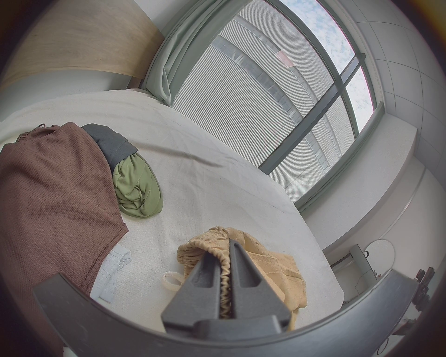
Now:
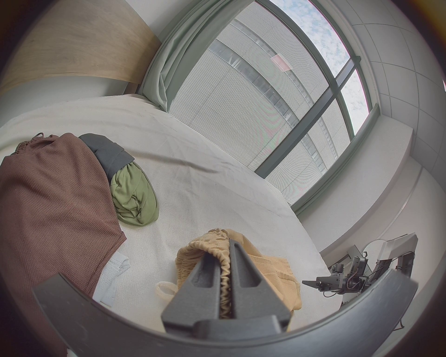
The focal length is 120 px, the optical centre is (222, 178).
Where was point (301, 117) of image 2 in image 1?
[305, 114]
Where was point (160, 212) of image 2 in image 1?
[164, 204]
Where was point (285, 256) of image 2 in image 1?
[290, 252]
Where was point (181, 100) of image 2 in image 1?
[184, 95]
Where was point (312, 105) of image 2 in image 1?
[316, 102]
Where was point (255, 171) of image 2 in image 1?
[258, 168]
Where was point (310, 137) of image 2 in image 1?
[314, 134]
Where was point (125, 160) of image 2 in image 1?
[128, 150]
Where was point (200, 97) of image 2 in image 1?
[204, 91]
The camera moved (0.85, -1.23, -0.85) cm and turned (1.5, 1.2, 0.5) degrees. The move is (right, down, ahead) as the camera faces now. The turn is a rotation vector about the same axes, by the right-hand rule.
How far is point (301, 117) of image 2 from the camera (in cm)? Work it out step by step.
Same point in image 1: (305, 114)
Lens distortion: too large to triangulate
Depth by eye ≈ 123.0 cm
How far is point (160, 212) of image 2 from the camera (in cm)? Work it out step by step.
Same point in image 1: (164, 204)
Lens distortion: too large to triangulate
Depth by eye ≈ 25.2 cm
